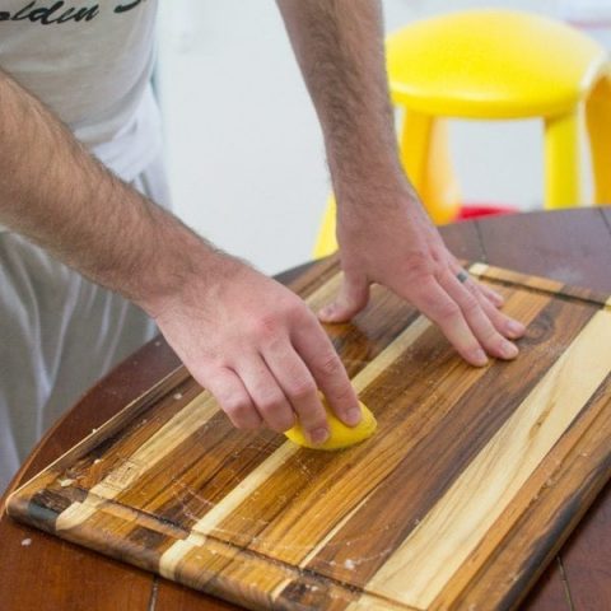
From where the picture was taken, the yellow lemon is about 1.53 m away.
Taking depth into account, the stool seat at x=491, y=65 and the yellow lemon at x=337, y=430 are 1.00 m apart.
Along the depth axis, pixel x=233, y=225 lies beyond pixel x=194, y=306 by 1.76 m.
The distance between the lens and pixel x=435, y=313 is 1.69 m.
